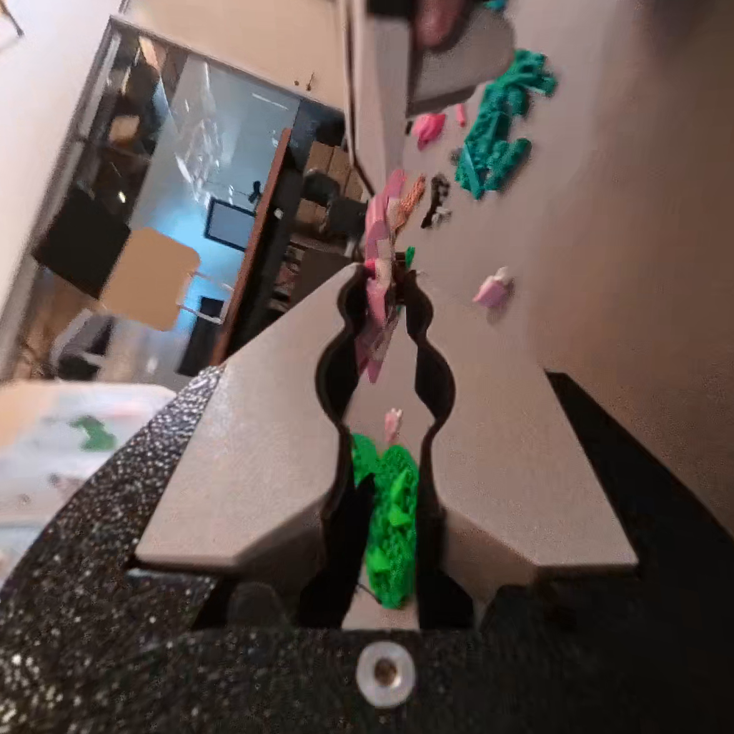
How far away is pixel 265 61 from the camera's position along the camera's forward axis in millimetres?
3982

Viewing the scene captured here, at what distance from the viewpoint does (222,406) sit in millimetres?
88

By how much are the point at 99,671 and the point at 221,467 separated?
0.091ft

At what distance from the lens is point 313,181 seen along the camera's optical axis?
65.6 centimetres

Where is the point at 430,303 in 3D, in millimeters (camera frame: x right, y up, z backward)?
(15, 15, -114)

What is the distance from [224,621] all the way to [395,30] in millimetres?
169

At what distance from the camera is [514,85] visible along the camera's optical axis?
261 mm

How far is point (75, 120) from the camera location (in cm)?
361.4

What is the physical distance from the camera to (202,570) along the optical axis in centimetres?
6.6

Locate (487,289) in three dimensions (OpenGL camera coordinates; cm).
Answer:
(5.4, 3.6, -22.1)

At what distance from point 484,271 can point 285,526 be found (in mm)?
202

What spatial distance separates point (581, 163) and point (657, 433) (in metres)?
0.116

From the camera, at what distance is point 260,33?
3.964 metres

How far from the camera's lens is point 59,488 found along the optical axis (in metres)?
0.481

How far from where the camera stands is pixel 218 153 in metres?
3.967

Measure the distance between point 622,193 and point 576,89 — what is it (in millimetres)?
78

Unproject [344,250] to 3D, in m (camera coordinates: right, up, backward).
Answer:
(-0.185, 1.006, -4.216)
